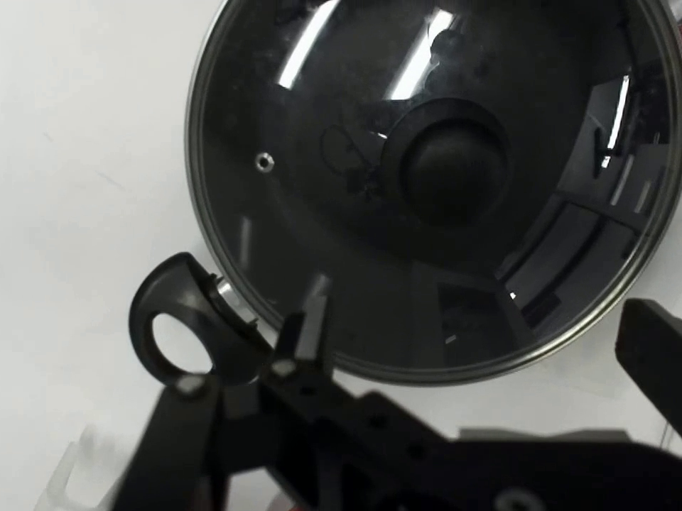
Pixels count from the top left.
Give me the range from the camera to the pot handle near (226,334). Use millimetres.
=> 282 mm.
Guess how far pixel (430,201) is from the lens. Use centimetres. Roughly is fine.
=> 21 cm.
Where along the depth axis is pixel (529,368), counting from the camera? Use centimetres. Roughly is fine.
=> 42 cm.
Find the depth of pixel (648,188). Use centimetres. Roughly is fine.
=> 26 cm.
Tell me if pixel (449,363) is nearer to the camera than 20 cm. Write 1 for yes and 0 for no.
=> 0
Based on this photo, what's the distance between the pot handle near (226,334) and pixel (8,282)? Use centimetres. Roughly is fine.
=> 22 cm.
